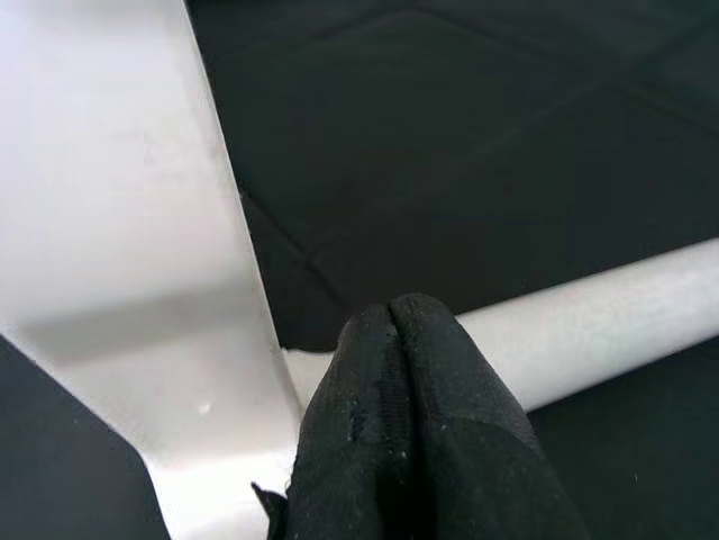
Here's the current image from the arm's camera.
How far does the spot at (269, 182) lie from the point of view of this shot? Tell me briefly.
Along the camera's viewing axis, the spot at (269, 182) is 0.276 metres out.
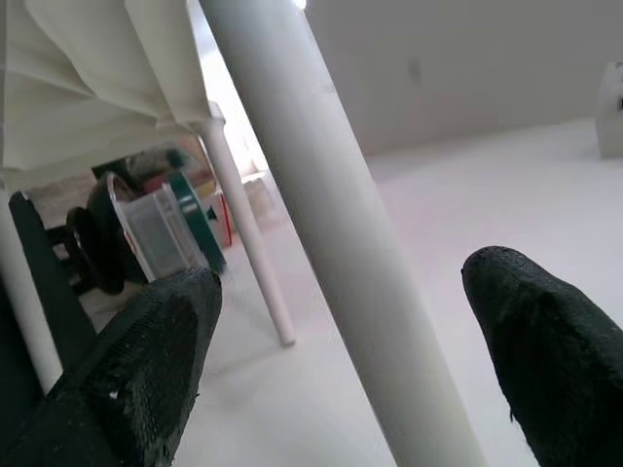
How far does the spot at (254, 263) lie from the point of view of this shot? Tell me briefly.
Along the camera's viewing axis, the spot at (254, 263) is 0.510 metres out.
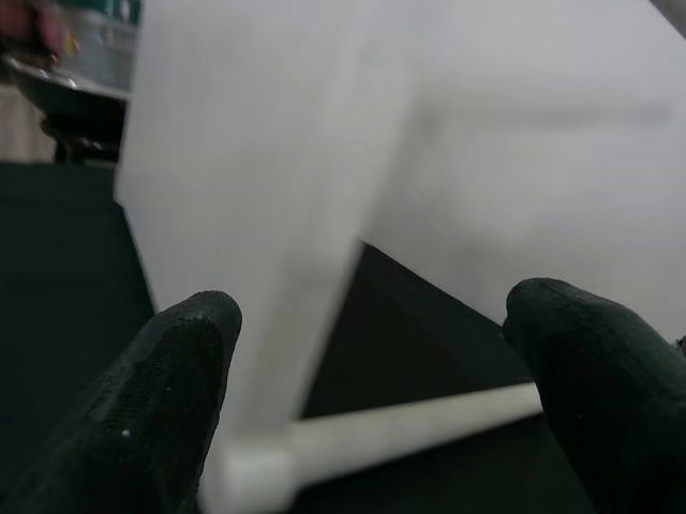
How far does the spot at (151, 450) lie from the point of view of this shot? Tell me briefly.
Along the camera's viewing axis, the spot at (151, 450) is 0.061 metres out.
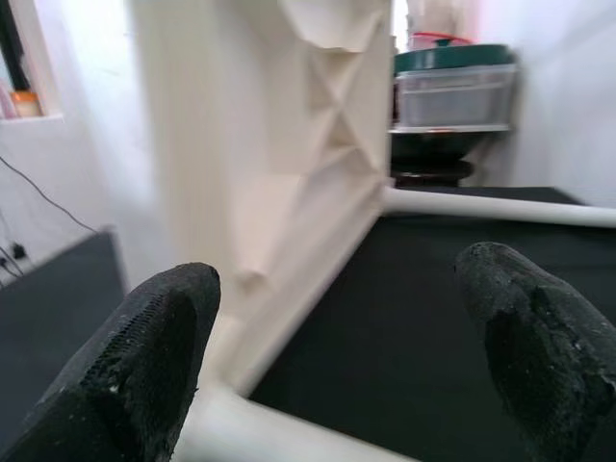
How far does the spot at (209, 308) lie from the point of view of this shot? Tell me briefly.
Along the camera's viewing axis, the spot at (209, 308) is 0.093 metres out.
